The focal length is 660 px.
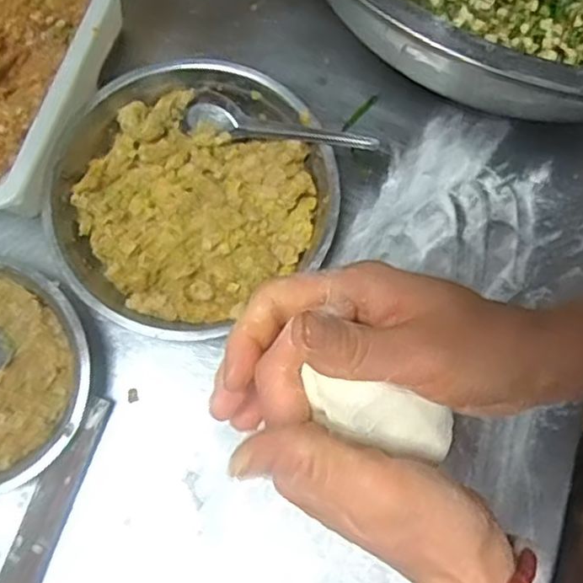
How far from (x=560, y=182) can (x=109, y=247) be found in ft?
1.264

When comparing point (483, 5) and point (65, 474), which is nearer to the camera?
point (65, 474)

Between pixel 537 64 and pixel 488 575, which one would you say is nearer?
pixel 488 575

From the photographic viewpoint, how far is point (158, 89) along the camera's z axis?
21.24 inches

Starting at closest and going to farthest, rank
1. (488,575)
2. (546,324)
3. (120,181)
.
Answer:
(488,575)
(546,324)
(120,181)

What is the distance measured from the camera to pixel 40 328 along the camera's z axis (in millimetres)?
507

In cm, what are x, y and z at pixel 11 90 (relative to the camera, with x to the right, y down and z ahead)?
(-23.1, -16.5, 54.1)

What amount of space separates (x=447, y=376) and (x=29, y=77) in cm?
46.4

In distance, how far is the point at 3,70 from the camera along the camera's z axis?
1.757 ft

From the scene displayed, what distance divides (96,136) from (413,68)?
0.862 feet

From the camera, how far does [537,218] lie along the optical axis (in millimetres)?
568

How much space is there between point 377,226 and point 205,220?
0.145 m

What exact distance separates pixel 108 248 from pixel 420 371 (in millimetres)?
348

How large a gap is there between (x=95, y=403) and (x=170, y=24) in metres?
0.354

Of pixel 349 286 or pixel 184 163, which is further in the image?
pixel 184 163

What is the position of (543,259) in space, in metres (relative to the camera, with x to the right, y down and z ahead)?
(0.212, -0.026, 0.561)

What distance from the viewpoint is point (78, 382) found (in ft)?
1.615

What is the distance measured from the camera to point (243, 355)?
0.246 metres

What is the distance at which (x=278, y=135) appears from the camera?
1.733ft

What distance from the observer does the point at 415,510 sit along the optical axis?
0.206 m

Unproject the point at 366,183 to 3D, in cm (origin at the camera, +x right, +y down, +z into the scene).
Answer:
(6.4, -9.3, 57.1)

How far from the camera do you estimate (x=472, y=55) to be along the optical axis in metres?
0.411

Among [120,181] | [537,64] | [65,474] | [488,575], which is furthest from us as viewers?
[120,181]
